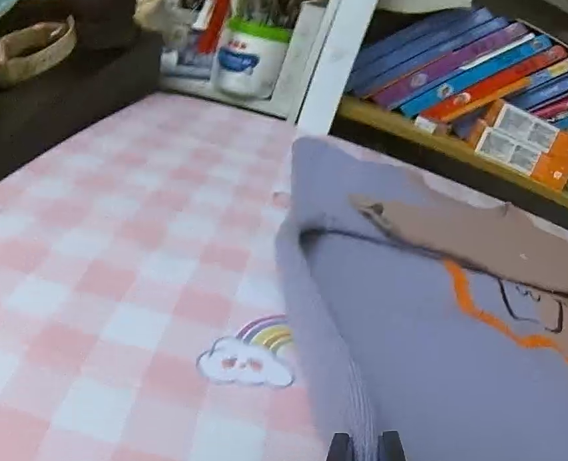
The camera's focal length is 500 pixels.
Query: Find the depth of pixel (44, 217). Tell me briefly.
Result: Pixel (44, 217) is at a depth of 27.3 centimetres.
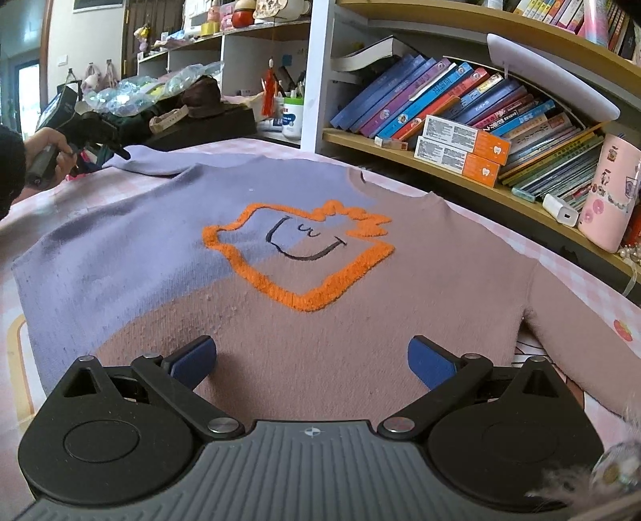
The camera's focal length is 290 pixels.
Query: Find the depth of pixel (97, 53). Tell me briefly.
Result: Pixel (97, 53) is at a depth of 148.0 centimetres.
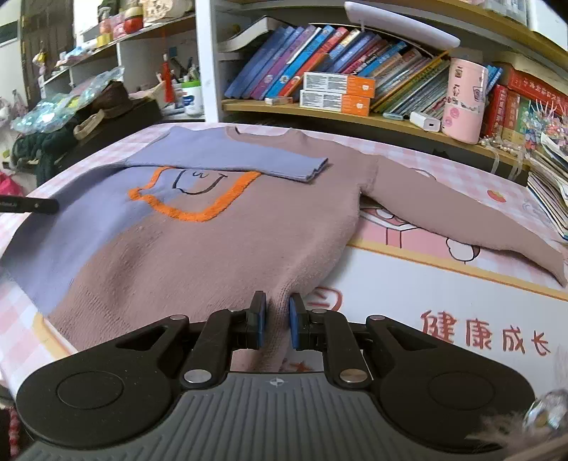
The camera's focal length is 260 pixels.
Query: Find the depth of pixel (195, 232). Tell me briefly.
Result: Pixel (195, 232) is at a depth of 20.8 centimetres.
